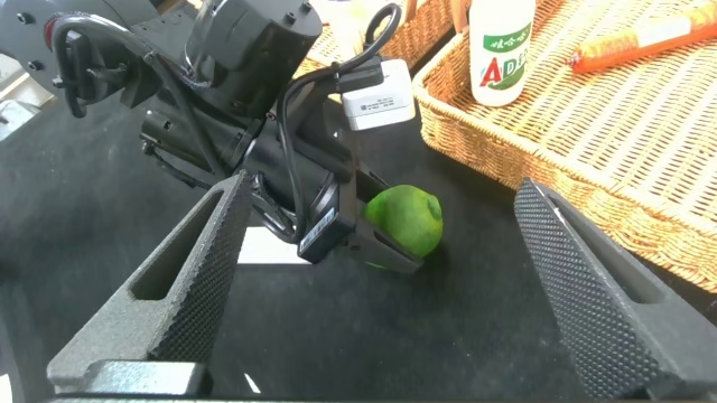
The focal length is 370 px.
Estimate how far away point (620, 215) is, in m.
0.253
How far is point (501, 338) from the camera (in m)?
0.271
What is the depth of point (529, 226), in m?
0.119
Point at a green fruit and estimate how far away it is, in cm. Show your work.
Pixel: (401, 212)
Edge pixels: (381, 193), (440, 237)
Size in the image = sqrt((440 - 381)^2 + (237 - 193)^2) = 74 px
True size ≈ 5.8 cm
Distance = focal length * true size / size in the image = 370 * 5.8 / 74 = 29.0 cm
